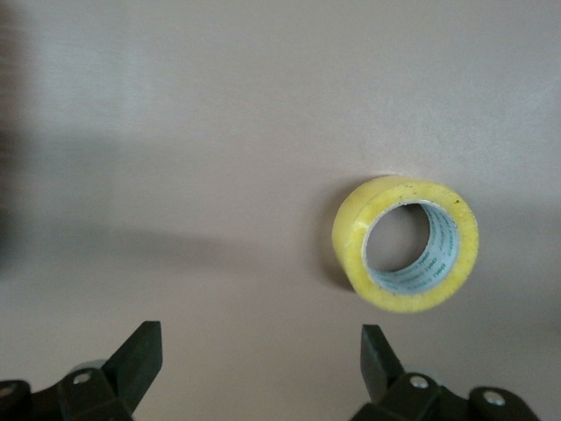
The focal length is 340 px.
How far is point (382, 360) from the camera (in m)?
0.118
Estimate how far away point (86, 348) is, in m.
0.324
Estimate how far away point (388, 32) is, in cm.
28.1
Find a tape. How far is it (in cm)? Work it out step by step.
Location: (417, 287)
Edges: (332, 229), (475, 260)
Span in pixels = sqrt((475 - 332)^2 + (260 - 229)^2) = 146 px
Physical span: about 12.0 cm
Distance = focal length * physical span / span in pixels = 340 * 12.0 / 146 = 27.9 cm
